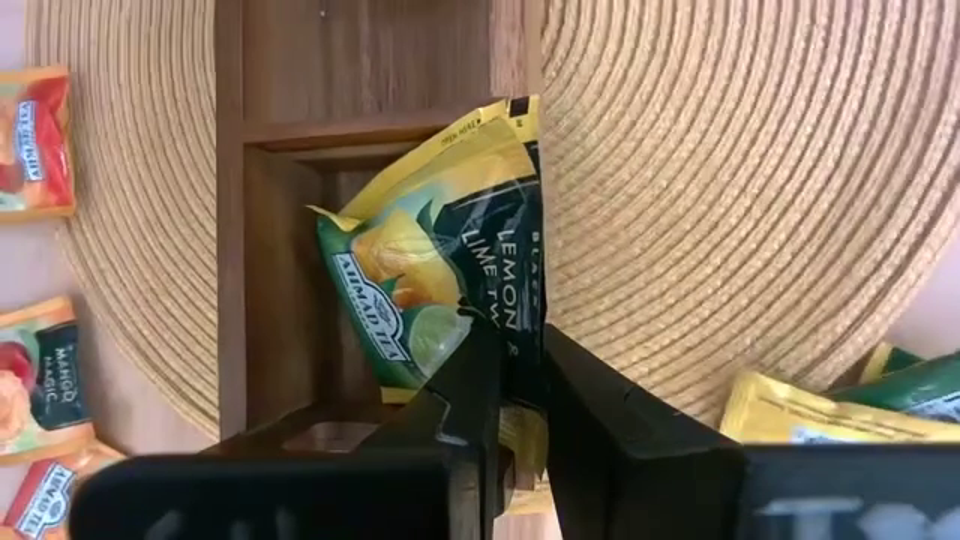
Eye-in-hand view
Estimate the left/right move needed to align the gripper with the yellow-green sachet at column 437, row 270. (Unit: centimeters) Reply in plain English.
2.0 centimetres to the left to line up with the yellow-green sachet at column 437, row 270.
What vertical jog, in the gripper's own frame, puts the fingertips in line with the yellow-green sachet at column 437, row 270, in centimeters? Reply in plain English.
Shift 1.8 centimetres up to line up.
